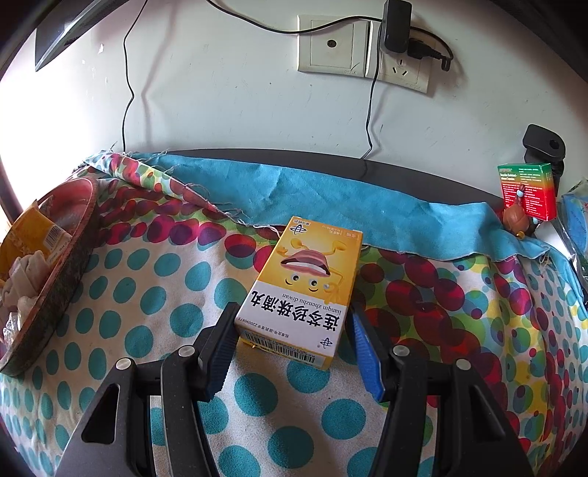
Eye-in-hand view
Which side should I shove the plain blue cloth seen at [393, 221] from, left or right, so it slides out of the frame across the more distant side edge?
Right.
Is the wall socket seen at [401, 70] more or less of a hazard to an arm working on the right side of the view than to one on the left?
More.
